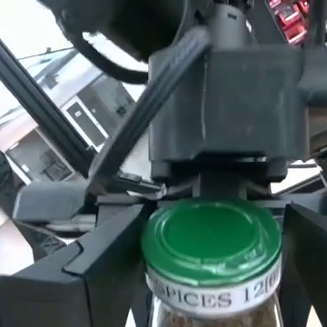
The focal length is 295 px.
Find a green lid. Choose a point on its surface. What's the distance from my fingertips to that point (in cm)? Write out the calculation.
Where the fingertips would meet: at (214, 215), depth ≈ 10.9 cm
Green lid: at (212, 240), depth ≈ 9.0 cm
Ahead = object depth - fingertip depth = 9.0 - 10.9 = -1.9 cm
Right of the fingertips ≈ -0.2 cm
Down from the fingertips ≈ 0.4 cm
Straight-line distance = √(ahead² + right² + down²) = √((-1.9)² + (-0.2)² + 0.4²) = 2.0 cm
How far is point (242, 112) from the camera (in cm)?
8.3
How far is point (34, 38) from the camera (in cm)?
391.5
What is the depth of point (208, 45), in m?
0.09
